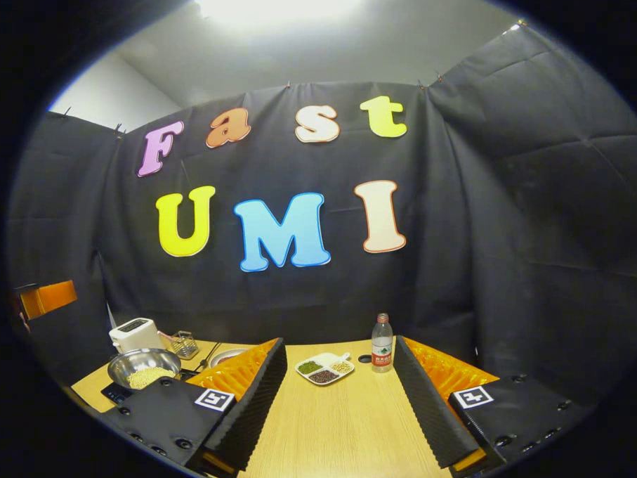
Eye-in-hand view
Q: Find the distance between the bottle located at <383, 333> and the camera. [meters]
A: approximately 0.559m
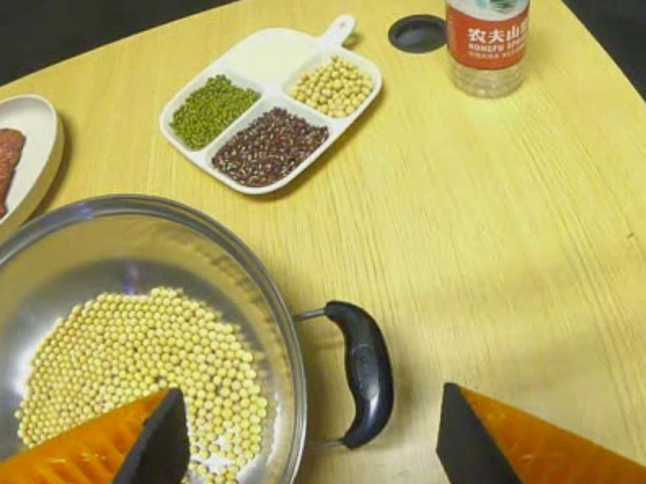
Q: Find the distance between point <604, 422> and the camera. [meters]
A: approximately 0.241m
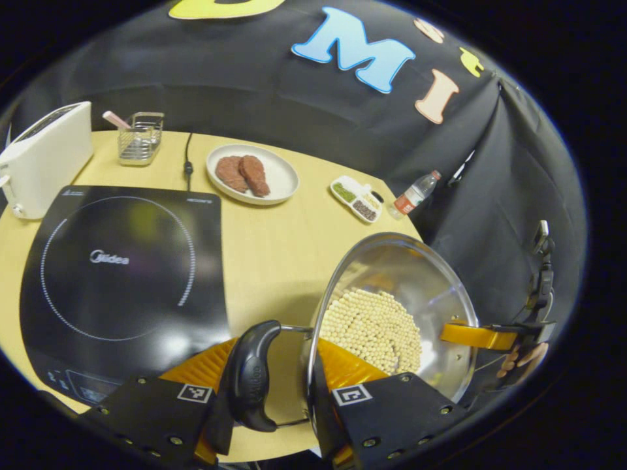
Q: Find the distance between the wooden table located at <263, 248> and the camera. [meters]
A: approximately 0.302m
